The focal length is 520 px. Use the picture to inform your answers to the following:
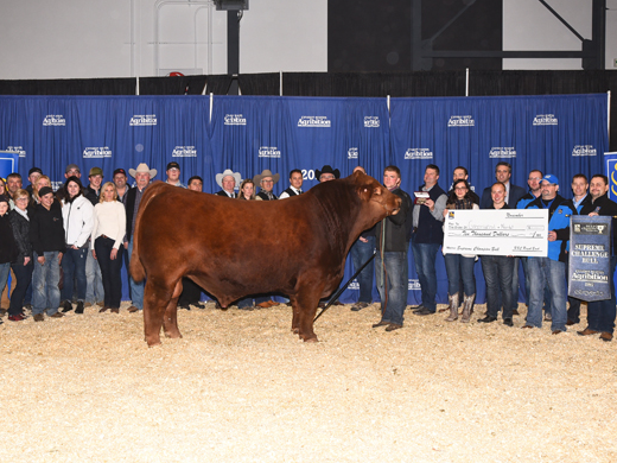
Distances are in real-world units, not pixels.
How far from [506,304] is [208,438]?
14.5 ft

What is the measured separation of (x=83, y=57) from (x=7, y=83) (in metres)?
2.03

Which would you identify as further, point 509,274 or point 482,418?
point 509,274

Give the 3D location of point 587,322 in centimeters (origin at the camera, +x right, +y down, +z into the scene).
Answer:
(317, 103, 607)

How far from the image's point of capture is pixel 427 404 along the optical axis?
3.74m

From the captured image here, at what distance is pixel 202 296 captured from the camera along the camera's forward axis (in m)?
8.08

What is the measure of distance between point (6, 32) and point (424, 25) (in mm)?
8844

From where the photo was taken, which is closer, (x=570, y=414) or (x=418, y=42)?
(x=570, y=414)

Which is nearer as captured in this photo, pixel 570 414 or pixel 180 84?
pixel 570 414

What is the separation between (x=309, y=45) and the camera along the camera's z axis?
36.0ft

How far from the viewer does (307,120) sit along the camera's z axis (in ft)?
27.6

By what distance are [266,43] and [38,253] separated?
6.80 metres

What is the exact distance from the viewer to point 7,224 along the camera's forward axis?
19.4 feet

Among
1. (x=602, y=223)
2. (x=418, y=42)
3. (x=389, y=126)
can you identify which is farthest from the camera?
(x=418, y=42)

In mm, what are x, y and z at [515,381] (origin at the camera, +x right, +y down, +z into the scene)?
(1659, 1204, 4270)

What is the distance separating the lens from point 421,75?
9.31m

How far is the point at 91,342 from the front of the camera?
17.2ft

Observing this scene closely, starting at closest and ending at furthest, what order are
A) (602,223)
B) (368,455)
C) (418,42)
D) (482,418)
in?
(368,455) < (482,418) < (602,223) < (418,42)

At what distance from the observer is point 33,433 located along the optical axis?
3.11 metres

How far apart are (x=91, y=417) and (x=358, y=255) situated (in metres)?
4.57

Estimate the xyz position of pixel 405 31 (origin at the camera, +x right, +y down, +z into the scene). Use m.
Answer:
(2.00, -4.15, 10.88)

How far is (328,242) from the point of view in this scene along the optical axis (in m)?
5.19

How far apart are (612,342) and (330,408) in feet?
11.9
